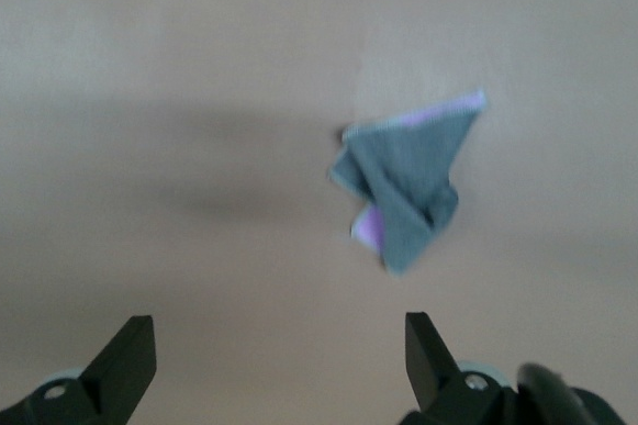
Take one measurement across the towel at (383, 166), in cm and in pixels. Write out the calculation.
True span ~ 11.9 cm
Endpoints: (337, 153), (453, 186)
Apparent span = sqrt((453 - 337)**2 + (186 - 153)**2) = 121 px
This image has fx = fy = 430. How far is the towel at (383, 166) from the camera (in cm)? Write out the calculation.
Depth = focal length * true span / apparent span = 430 * 11.9 / 121 = 42.3 cm
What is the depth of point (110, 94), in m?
0.45
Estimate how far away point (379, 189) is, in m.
0.41
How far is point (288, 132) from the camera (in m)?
0.44
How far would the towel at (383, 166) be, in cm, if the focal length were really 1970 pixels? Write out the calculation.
Depth = focal length * true span / apparent span = 1970 * 11.9 / 121 = 193.7 cm
